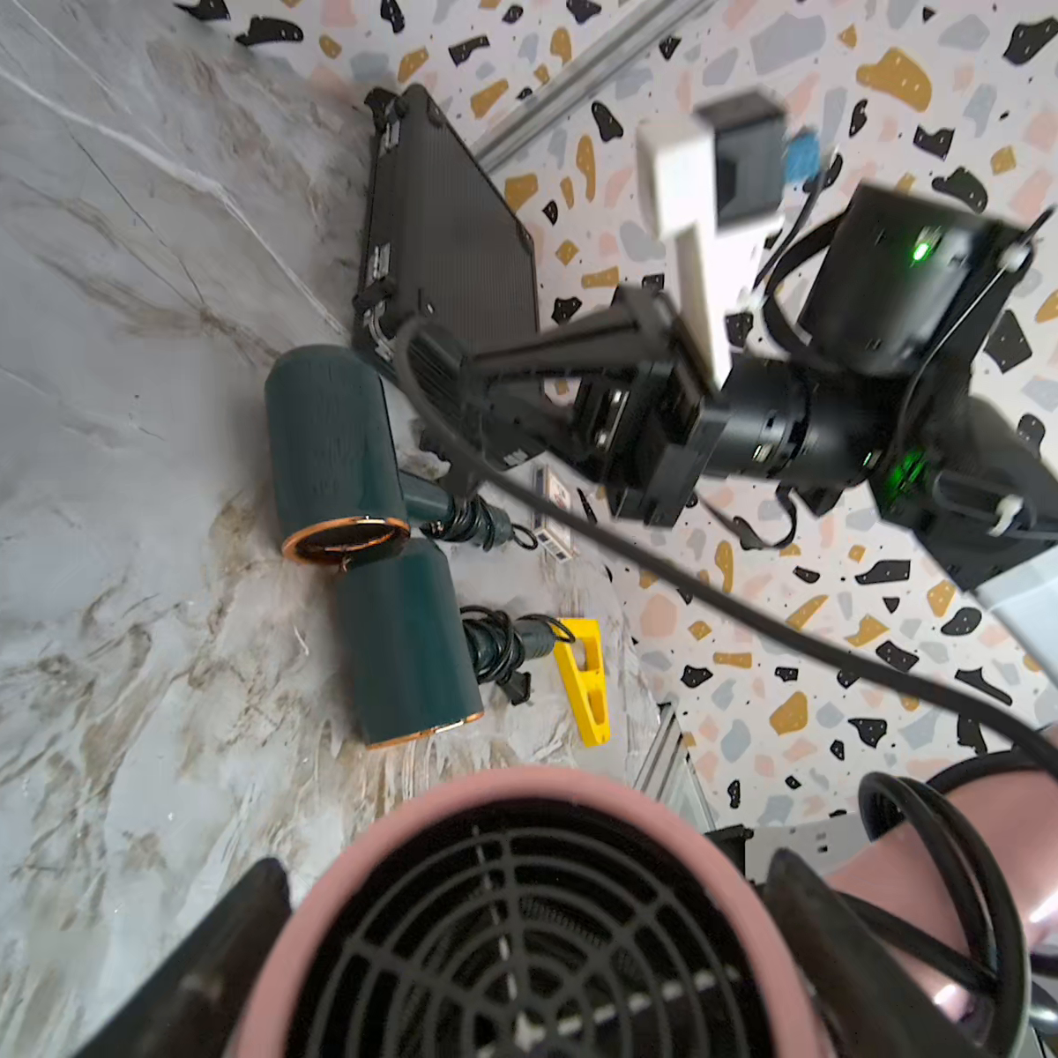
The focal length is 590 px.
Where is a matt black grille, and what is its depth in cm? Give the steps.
Location: (529, 935)
Endpoints: (331, 929), (728, 928)
Span in pixels = √((728 − 331)² + (929 − 928)²) = 397 px
Physical span ≈ 4.9 cm
Depth = focal length × physical span ÷ span in pixels = 590 × 4.9 ÷ 397 = 7.3 cm
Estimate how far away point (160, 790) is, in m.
0.272
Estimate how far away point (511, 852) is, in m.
0.078
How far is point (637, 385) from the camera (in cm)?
24.7
